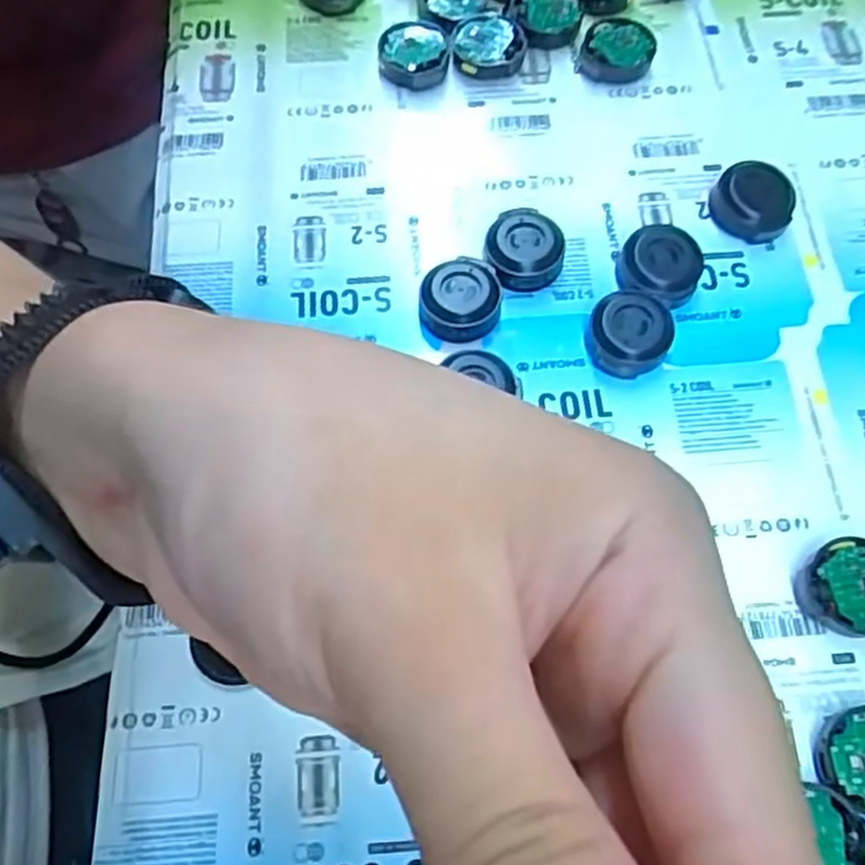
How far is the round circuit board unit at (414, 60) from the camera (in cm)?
33.8
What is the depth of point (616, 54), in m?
0.332
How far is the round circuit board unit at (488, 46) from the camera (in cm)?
33.8
